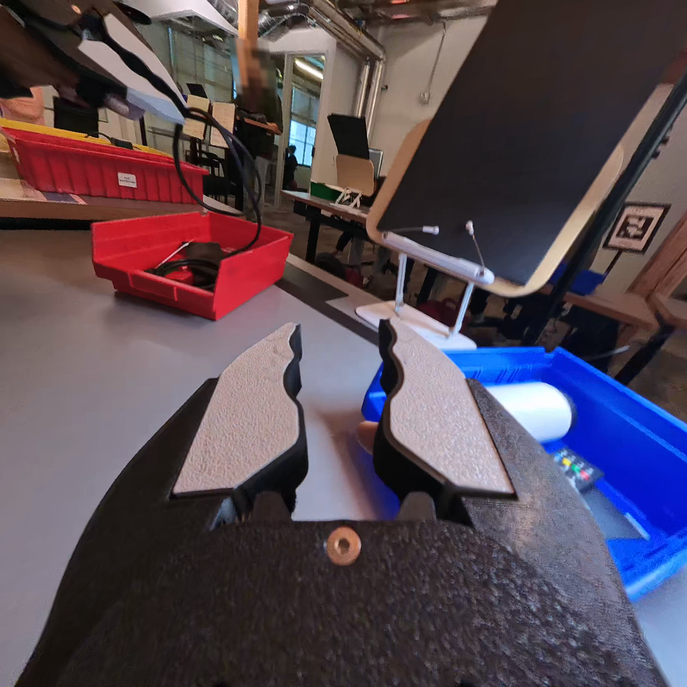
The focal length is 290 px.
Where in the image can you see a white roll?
[531, 412]

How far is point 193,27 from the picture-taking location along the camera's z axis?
4935 mm

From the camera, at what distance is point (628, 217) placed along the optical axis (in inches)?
80.35

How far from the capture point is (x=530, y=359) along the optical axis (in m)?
0.386

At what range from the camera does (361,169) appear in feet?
6.730

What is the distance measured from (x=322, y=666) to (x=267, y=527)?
0.78 inches

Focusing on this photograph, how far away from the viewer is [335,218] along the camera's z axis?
86.12 inches

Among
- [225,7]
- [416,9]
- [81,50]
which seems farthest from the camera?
[225,7]

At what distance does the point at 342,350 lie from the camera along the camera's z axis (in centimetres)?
47.5

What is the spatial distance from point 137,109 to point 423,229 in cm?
41.1

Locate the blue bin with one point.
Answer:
(632, 427)

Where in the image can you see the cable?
[257, 188]

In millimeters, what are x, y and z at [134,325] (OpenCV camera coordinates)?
(-298, -25, 410)

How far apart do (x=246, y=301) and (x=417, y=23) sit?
5746mm

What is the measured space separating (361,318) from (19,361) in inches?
19.12

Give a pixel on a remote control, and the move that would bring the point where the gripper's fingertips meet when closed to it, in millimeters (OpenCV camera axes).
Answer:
[576,468], offset (256, 146, 173)

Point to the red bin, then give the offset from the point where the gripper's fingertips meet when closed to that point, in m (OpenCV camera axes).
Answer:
(186, 260), offset (-0.287, -0.144, 0.384)

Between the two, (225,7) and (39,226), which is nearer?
(39,226)

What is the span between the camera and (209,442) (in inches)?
2.83

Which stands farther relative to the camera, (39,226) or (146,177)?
(146,177)

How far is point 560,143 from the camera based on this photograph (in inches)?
16.07

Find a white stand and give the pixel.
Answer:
(409, 316)

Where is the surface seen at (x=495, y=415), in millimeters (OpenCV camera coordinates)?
(42, 20, 79)
